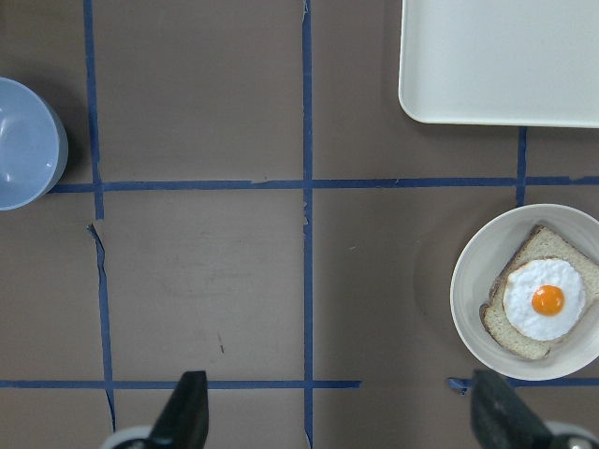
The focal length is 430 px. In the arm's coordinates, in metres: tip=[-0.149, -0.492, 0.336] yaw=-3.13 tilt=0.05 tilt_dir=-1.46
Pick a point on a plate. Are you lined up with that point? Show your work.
Plate: pixel (468, 299)
Spot straight below the gripper: (316, 257)
Error right in the picture ≈ 0.172 m
Error up in the picture ≈ -0.050 m
Picture right, in the arm's axes = (cos(yaw), sin(yaw)) = (cos(-3.13), sin(-3.13)) = (-1.000, -0.012)
Picture up, in the arm's axes = (-sin(yaw), cos(yaw)) = (0.012, -1.000)
Move = error right × picture right + error up × picture up = 0.172 × (-1.000, -0.012) + (-0.050) × (0.012, -1.000) = (-0.173, 0.048) m
Goal = tip + move = (-0.149, -0.492) + (-0.173, 0.048) = (-0.322, -0.444) m
Length of the move = √((-0.173)² + 0.048²) = 0.180 m
Lined up (within 0.02 m)? 0.180 ≥ 0.02, so no
